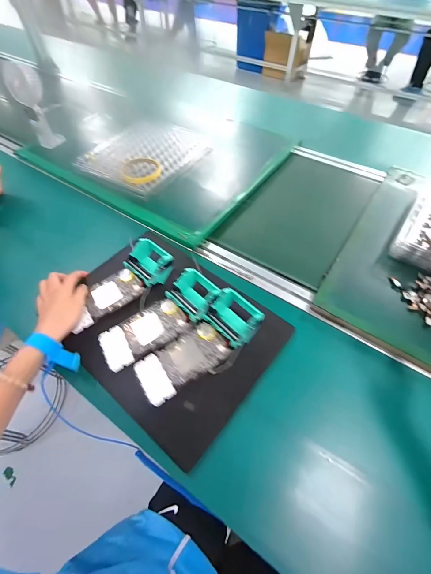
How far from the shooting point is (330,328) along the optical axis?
0.425 m

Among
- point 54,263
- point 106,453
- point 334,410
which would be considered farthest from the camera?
point 106,453

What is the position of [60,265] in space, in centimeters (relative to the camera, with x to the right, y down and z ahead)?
(-43.2, -6.1, 73.5)

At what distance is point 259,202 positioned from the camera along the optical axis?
665mm

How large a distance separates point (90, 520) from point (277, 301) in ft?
3.964

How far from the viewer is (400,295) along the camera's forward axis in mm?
442

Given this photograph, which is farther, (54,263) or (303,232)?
(54,263)

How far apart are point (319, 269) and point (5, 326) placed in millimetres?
767

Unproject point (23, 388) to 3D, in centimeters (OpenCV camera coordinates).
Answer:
(-24.5, 12.9, 33.7)

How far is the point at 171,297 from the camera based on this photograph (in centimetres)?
41.7

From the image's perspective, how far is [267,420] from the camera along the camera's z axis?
1.316 ft

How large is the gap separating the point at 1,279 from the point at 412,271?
85.4 centimetres

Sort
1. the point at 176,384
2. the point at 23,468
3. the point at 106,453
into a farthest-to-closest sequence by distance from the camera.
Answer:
the point at 106,453, the point at 23,468, the point at 176,384

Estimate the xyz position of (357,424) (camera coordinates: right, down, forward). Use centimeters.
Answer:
(20.3, 19.8, 37.9)

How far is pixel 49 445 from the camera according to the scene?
40.59 inches

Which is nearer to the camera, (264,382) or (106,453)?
(264,382)

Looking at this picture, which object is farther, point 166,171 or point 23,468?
point 23,468

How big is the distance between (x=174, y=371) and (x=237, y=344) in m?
0.098

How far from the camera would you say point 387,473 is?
33.9cm

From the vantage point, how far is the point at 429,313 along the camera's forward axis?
0.418 m

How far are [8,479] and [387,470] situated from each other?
1.227m

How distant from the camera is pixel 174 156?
2.184ft

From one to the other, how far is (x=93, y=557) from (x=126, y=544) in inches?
1.84
